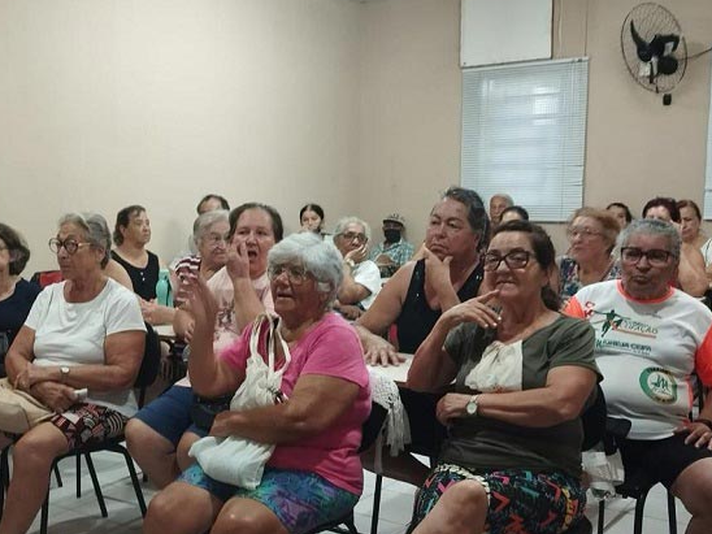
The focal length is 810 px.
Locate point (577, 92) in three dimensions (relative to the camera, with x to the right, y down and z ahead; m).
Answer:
(1.86, -1.46, 7.00)

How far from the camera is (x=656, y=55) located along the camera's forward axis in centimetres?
656

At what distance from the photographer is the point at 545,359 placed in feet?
6.89

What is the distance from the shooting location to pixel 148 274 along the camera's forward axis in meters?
4.96

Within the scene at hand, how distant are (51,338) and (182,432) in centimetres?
63

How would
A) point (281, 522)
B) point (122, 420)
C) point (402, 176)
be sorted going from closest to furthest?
point (281, 522) < point (122, 420) < point (402, 176)

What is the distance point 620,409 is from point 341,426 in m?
0.94

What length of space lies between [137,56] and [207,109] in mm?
766

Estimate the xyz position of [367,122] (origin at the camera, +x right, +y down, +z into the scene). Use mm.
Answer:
(104, -1423, 8094)

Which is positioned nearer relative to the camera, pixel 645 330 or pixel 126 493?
pixel 645 330

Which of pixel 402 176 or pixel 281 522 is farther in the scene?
pixel 402 176

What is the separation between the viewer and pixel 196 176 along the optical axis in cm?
622

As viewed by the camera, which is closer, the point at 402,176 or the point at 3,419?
the point at 3,419

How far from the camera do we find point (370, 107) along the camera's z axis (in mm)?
8058

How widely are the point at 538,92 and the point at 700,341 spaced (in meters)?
4.95

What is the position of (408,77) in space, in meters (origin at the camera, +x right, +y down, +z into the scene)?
(0.50, -1.80, 7.84)

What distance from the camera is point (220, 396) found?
2.47 meters

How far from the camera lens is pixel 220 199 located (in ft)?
19.1

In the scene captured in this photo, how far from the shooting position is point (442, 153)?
7705mm

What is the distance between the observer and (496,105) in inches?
291

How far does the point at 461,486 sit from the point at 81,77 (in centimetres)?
436

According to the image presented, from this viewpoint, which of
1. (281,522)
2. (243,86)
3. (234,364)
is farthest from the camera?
(243,86)

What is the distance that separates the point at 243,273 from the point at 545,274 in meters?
0.99
